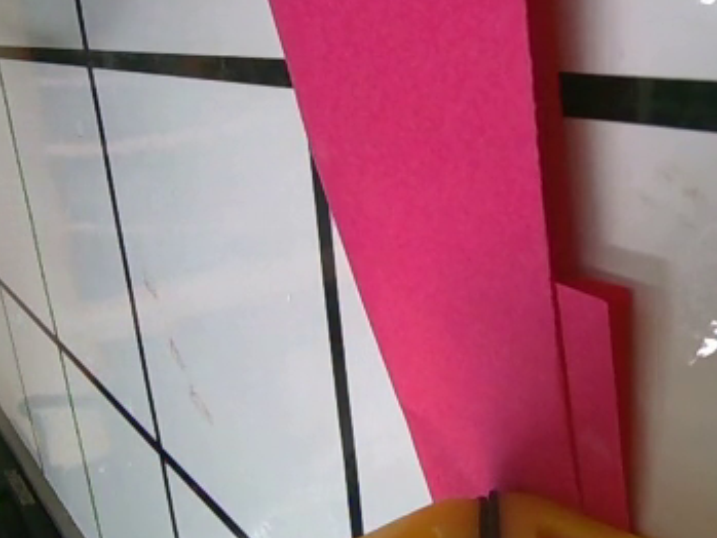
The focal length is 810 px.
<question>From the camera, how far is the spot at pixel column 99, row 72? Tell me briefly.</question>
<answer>Roughly 186 mm from the viewpoint.</answer>
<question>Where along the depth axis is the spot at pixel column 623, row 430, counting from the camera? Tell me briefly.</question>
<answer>About 76 mm.</answer>
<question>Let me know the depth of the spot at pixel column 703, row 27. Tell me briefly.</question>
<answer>The depth is 58 mm.</answer>
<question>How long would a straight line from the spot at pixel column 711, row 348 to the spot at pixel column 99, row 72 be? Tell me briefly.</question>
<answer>That's roughly 157 mm.</answer>
